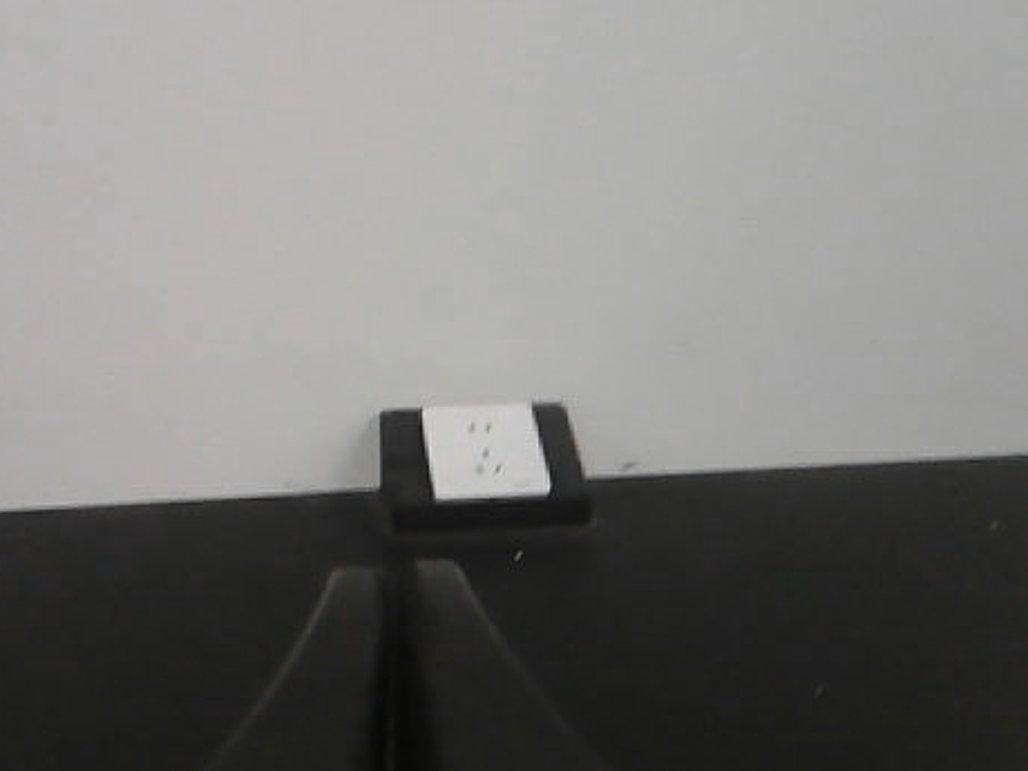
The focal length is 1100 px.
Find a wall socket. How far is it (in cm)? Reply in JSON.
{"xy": [486, 445], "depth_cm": 83.1}
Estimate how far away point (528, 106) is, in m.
0.796
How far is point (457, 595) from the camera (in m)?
0.109
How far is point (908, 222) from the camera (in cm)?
86.3
